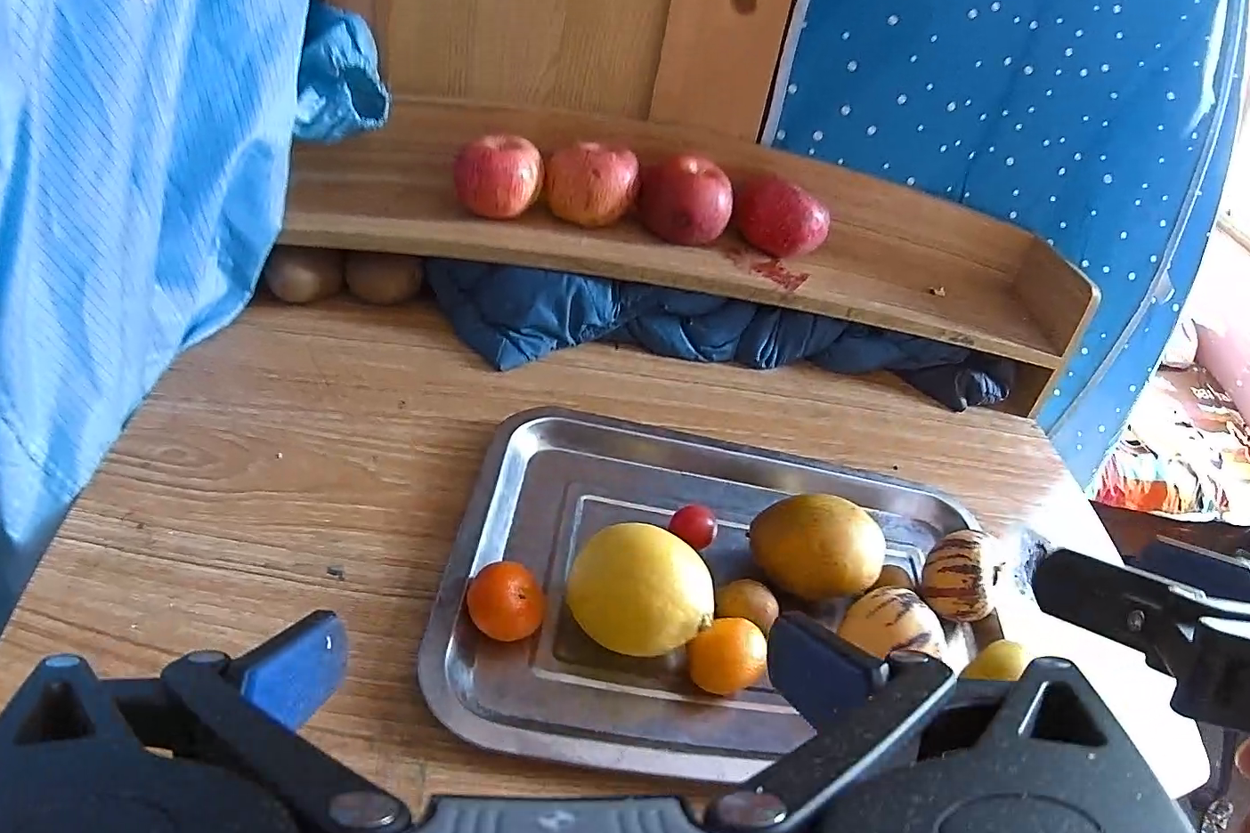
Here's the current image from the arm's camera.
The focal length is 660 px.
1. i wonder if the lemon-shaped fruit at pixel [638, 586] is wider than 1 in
Yes.
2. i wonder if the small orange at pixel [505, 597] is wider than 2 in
No.
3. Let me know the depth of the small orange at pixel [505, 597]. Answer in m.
0.268 m, roughly.
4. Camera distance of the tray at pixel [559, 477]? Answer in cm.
Maybe 36.2 cm.
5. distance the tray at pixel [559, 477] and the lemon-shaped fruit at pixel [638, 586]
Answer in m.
About 0.115 m, straight-line.
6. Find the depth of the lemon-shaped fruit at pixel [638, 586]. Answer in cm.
25.8 cm from the camera.
